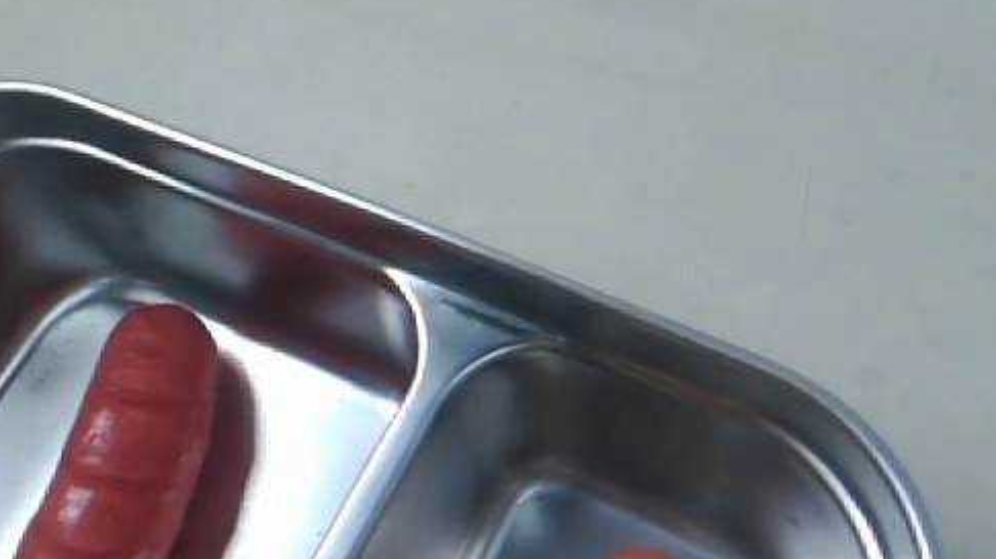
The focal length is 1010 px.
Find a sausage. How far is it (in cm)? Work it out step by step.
Pixel: (107, 523)
Edge pixels: (44, 501), (167, 556)
Apparent size = √((167 − 44)² + (556 − 501)²) = 135 px
Physical size ≈ 2.7 cm
Depth = focal length × physical size ÷ apparent size = 1010 × 2.7 ÷ 135 = 20.2 cm
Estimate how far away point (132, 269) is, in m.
0.250
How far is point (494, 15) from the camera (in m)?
0.275
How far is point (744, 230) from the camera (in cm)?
23.7
